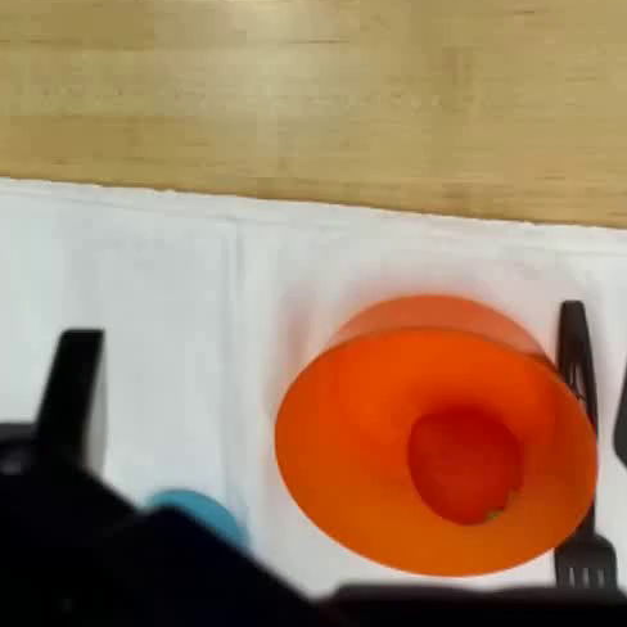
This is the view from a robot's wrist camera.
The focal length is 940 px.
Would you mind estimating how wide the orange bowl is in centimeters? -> 11.9cm
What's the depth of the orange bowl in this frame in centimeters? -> 39.0cm
